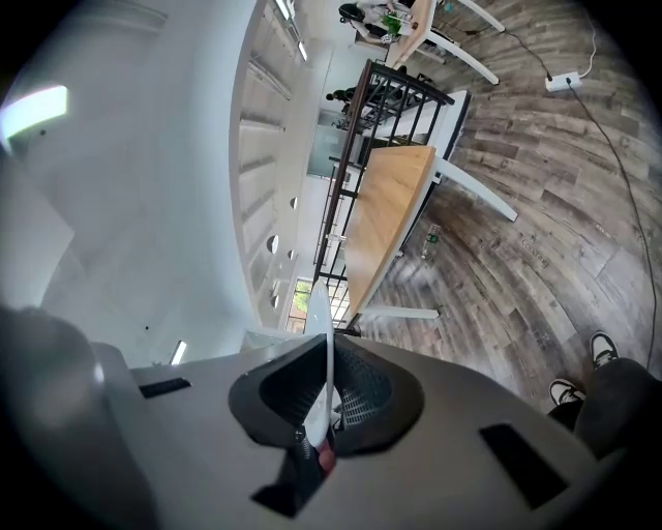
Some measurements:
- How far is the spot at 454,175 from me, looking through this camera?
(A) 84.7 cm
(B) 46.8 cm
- B
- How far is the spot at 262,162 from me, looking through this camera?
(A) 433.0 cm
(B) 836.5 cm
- A
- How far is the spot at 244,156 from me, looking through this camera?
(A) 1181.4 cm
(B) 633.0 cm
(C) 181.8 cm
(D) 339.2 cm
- D
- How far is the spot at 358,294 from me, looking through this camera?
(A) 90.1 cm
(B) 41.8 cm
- A
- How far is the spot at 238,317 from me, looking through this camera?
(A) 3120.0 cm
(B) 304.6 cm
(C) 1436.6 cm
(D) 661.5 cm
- B
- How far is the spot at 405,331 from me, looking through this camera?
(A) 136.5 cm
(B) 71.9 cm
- A
